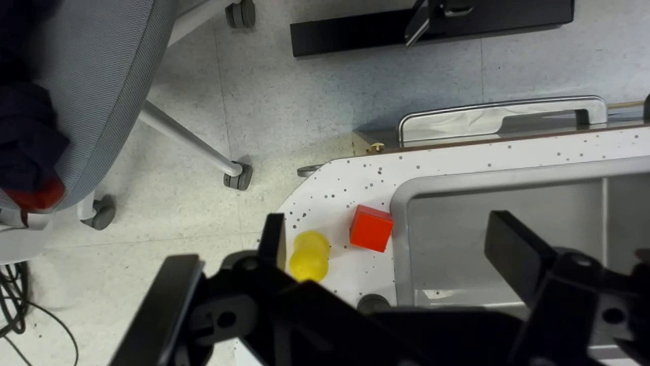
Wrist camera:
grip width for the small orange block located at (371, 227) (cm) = 3.2
